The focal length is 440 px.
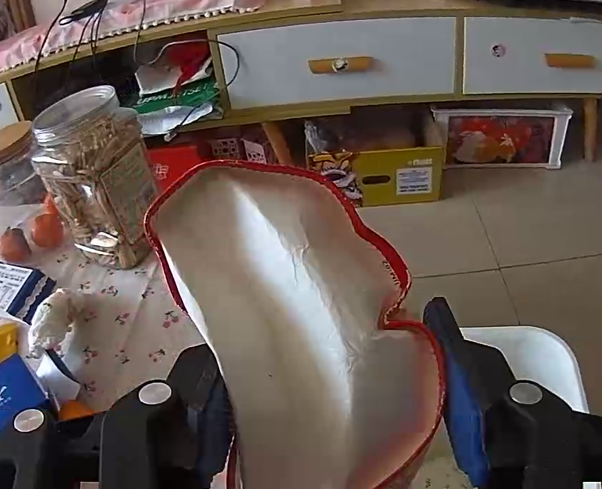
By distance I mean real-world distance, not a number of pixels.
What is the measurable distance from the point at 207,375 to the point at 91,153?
1.001 ft

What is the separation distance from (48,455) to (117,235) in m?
0.34

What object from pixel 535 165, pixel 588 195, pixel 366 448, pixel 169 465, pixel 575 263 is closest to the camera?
pixel 169 465

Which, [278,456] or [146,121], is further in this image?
[146,121]

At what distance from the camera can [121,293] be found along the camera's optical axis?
1.206 ft

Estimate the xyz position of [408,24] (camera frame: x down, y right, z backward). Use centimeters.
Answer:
(-41.3, 19.8, -73.8)

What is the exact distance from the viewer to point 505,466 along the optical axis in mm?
61

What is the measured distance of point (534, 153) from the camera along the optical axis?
3.038 feet

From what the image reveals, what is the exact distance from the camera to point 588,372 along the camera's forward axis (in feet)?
1.79

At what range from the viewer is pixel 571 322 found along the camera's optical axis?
619 mm

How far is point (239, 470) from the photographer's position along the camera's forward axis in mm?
90

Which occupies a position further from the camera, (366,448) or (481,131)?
(481,131)

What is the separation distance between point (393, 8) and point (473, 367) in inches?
32.45

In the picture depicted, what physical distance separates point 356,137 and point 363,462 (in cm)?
92.3

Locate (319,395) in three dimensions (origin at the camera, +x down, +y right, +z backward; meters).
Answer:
(0.034, 0.004, -0.094)

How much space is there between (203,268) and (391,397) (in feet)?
0.18

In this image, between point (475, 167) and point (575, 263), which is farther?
point (475, 167)

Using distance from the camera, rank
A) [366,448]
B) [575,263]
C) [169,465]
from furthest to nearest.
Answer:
[575,263], [366,448], [169,465]

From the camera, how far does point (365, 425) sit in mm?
91

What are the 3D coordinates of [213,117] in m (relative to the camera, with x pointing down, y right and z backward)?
(-0.262, -0.186, -0.883)

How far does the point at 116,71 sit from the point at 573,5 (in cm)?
105.1

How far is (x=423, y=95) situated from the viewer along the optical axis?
32.88 inches

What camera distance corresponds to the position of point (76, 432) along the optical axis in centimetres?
7.3
